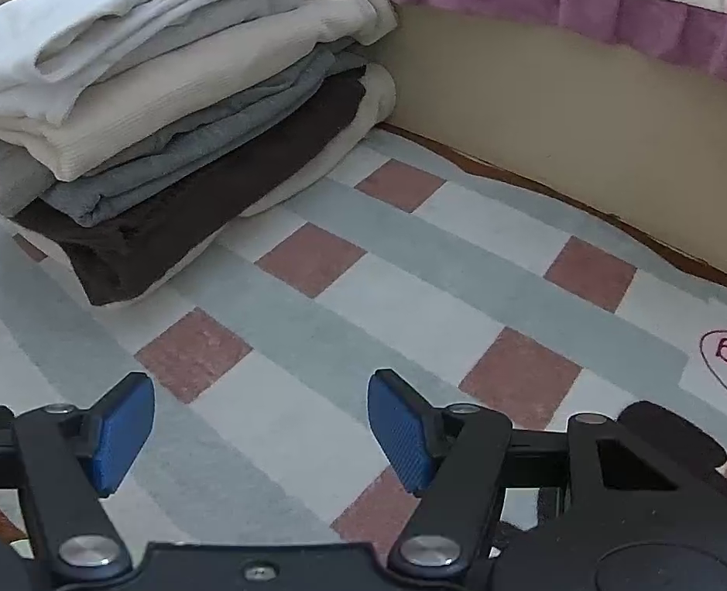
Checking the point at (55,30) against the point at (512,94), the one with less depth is the point at (55,30).
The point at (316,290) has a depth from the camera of 46.1 cm.
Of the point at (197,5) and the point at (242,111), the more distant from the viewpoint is the point at (242,111).
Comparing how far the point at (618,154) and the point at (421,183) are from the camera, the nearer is the point at (618,154).
